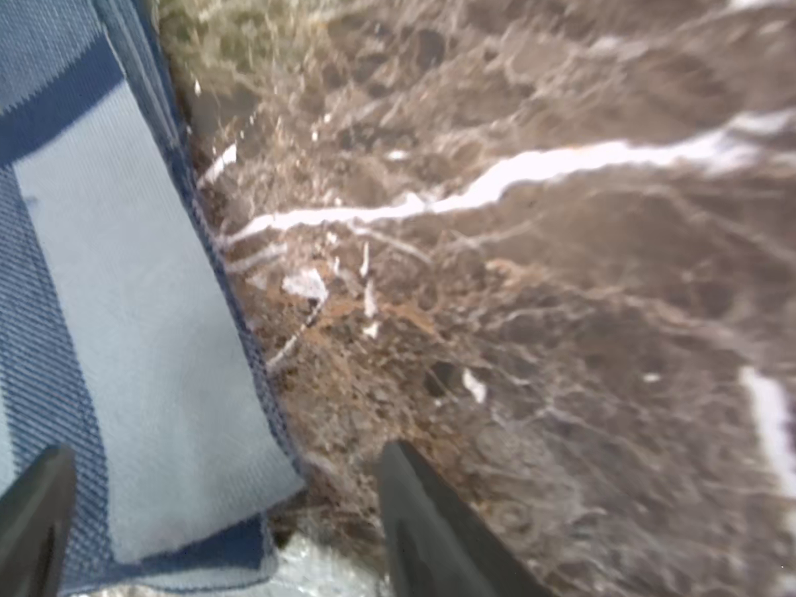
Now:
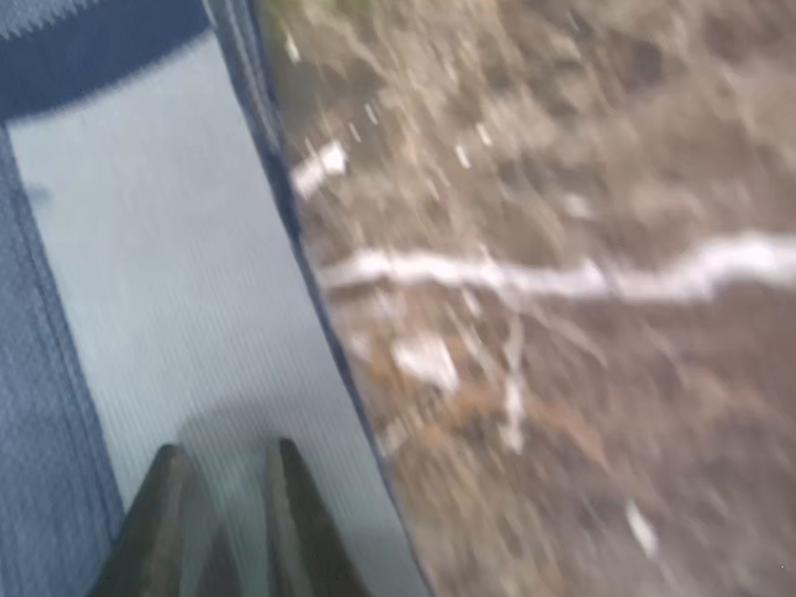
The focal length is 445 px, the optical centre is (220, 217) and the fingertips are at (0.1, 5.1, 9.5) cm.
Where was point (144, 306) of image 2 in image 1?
[95, 258]
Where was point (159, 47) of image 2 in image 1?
[95, 95]
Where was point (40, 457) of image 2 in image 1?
[40, 372]
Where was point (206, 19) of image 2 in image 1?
[120, 72]
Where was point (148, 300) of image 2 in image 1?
[97, 255]
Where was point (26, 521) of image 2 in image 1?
[33, 414]
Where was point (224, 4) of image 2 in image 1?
[136, 63]
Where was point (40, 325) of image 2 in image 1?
[36, 284]
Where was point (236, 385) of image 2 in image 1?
[154, 300]
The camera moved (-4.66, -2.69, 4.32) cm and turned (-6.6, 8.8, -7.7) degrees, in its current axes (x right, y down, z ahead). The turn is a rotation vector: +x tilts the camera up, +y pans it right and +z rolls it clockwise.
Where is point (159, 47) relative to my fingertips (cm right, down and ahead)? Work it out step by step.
Same point in image 1: (95, 95)
Lens distortion: small
Without the rotation = (95, 95) rotated by (6.6, -8.8, 7.7) degrees = (34, 7)
Disparity in x = 34 - 159 = -125 px
Pixels from centre = 34 - 220 = -186 px
Depth = (focal length * move right - pixels from centre * move ahead) / disparity = (445 * (-4.66) - (-186) * 4.32) / (-125) = (-2073.7 - (-803.52)) / (-125) = -1270.18 / (-125) = 10.2 cm
Right of the camera ≈ -1.4 cm
Down from the camera ≈ -3.6 cm
Offset = (right, down, depth) - fingertips = (-1.4, -3.6, 10.2) - (0.1, 5.1, 9.5) = (-1.5, -8.7, 0.7) cm
Between the fingers? no
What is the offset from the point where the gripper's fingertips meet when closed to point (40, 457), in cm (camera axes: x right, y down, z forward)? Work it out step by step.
Same point in image 1: (40, 372)
Lens distortion: small
Without the rotation = (40, 372) rotated by (6.6, -8.8, 7.7) degrees = (-55, 296)
Disparity in y = 296 - 457 = -161 px
Pixels from centre = 296 - 217 = 79 px
Depth = (focal length * move down - pixels from centre * move ahead) / disparity = (445 * (-2.69) - 79 * 4.32) / (-161) = (-1197.05 - 341.28) / (-161) = -1538.33 / (-161) = 9.6 cm
Right of the camera ≈ -3.9 cm
Down from the camera ≈ 4.8 cm
Offset = (right, down, depth) - fingertips = (-3.9, 4.8, 9.6) - (0.1, 5.1, 9.5) = (-4.0, -0.3, 0.1) cm
Between the fingers? maybe
